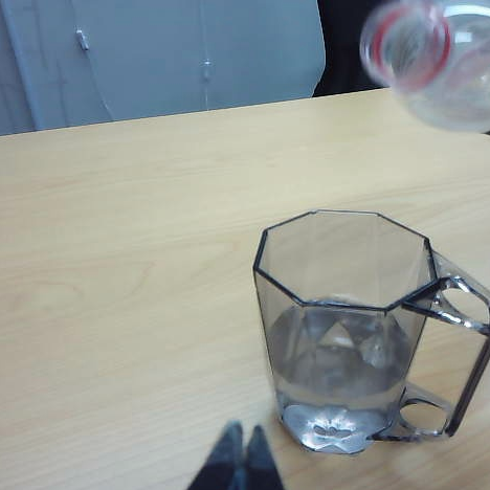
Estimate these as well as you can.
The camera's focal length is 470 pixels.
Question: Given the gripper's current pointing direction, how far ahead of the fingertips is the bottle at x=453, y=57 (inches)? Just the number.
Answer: 6

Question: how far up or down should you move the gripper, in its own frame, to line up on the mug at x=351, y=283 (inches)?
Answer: 2 down

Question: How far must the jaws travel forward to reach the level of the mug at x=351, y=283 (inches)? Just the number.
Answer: 6

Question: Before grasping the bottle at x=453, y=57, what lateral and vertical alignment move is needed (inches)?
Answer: 3 to the right, 2 up

